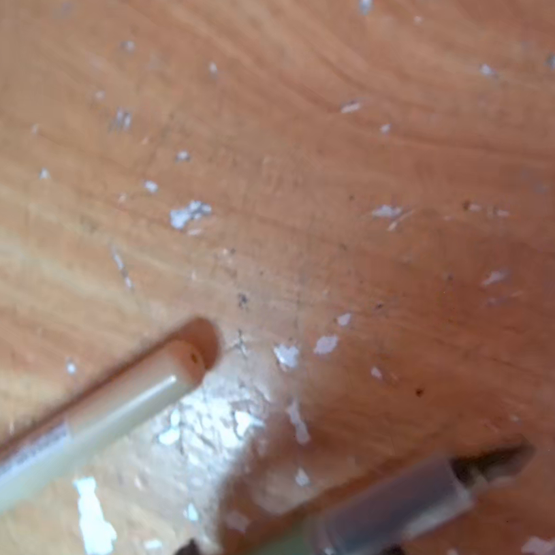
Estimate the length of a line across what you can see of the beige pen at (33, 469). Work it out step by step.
True size ≈ 1.2 cm
Opposite edges: (15, 441), (44, 486)
Size in the image = √((44 - 15)² + (486 - 441)²) = 54 px
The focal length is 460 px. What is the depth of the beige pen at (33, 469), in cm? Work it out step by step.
Depth = focal length × true size / size in the image = 460 × 1.2 / 54 = 10.2 cm
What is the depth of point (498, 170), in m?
0.08
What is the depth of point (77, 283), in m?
0.10
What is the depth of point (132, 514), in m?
0.11
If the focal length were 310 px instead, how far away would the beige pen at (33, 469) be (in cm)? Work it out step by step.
Depth = focal length × true size / size in the image = 310 × 1.2 / 54 = 6.9 cm
